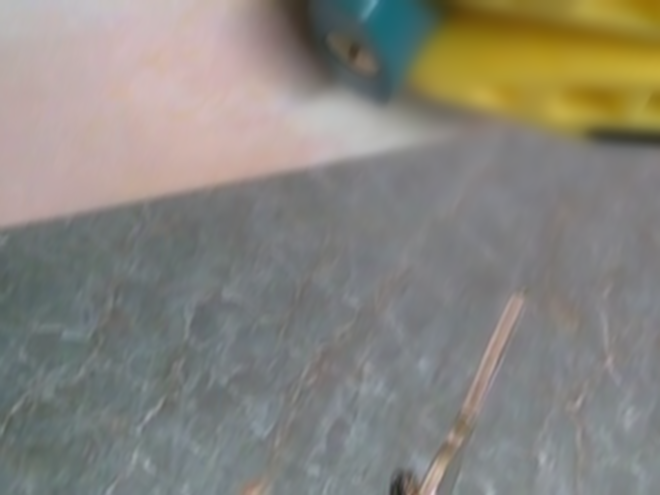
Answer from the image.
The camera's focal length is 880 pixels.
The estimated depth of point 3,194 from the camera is 0.106 m.
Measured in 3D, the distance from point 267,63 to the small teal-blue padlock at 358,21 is 0.022 m.
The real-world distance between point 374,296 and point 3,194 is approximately 0.192 m.
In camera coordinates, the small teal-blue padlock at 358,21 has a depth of 0.100 m.
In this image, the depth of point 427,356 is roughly 0.291 m.
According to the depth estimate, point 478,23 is 0.112 m from the camera.
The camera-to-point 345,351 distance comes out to 0.267 m.
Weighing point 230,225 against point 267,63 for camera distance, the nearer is point 267,63.
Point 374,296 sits 0.288 m from the camera.
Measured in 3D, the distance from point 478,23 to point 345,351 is 0.167 m.
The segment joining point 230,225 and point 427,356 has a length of 0.081 m.
